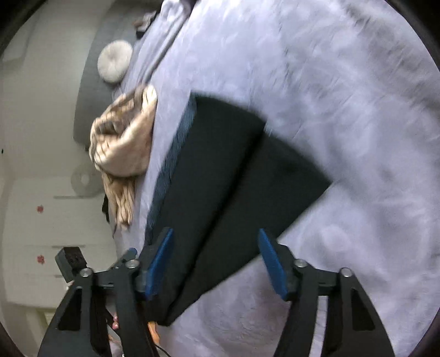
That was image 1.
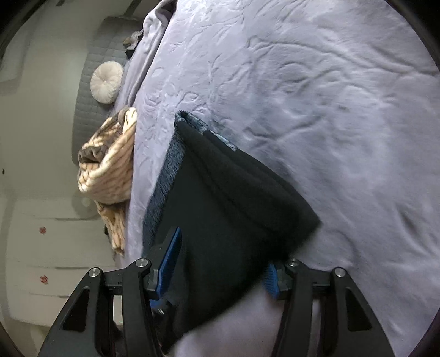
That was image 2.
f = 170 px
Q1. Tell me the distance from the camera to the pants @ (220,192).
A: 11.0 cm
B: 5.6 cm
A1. A: 11.0 cm

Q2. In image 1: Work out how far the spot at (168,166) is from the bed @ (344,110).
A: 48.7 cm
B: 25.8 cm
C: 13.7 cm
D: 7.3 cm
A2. B: 25.8 cm

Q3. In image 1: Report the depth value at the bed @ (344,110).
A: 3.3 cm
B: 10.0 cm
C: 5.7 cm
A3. B: 10.0 cm

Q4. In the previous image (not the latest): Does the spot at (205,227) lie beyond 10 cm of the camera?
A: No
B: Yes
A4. B: Yes

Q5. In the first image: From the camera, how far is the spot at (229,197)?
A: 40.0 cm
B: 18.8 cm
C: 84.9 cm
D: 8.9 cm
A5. B: 18.8 cm

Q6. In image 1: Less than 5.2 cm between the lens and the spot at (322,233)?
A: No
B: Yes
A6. A: No

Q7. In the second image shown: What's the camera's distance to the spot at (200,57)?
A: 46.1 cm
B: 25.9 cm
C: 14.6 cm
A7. C: 14.6 cm

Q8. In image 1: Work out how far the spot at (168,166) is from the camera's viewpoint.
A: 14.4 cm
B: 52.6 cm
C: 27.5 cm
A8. C: 27.5 cm

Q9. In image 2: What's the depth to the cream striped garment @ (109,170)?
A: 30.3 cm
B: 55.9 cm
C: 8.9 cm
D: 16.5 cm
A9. A: 30.3 cm

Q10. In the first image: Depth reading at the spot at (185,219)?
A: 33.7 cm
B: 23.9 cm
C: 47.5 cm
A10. B: 23.9 cm

